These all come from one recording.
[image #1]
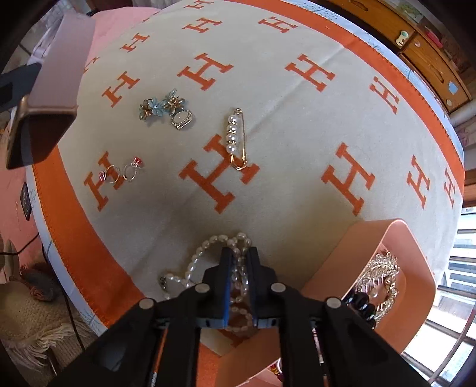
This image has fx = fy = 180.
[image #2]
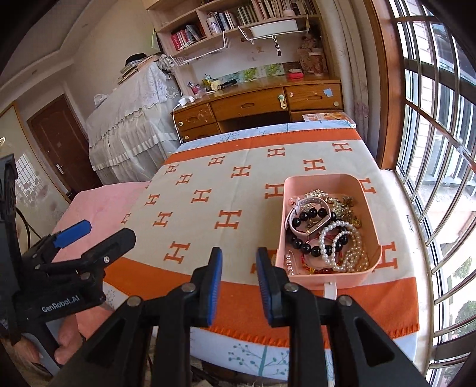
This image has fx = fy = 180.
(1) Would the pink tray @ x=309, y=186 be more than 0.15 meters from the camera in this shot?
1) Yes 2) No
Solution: 1
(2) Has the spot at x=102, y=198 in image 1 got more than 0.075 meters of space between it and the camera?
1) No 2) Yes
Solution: 2
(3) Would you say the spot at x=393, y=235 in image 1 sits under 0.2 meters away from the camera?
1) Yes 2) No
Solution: 1
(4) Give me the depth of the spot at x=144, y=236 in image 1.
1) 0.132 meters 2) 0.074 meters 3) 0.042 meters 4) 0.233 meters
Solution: 1
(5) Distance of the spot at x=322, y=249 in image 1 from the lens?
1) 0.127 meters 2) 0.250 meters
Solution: 1
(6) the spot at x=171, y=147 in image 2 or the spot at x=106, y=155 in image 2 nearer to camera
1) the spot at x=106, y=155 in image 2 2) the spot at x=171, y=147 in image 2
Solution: 2
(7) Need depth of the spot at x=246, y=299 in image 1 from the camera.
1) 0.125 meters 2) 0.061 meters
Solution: 1
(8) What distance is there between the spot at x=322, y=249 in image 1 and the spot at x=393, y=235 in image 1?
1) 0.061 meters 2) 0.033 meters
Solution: 1
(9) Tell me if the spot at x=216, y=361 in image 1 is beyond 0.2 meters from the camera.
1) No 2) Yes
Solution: 1
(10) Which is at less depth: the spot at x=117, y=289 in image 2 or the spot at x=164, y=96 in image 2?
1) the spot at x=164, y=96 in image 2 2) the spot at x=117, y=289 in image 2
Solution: 2
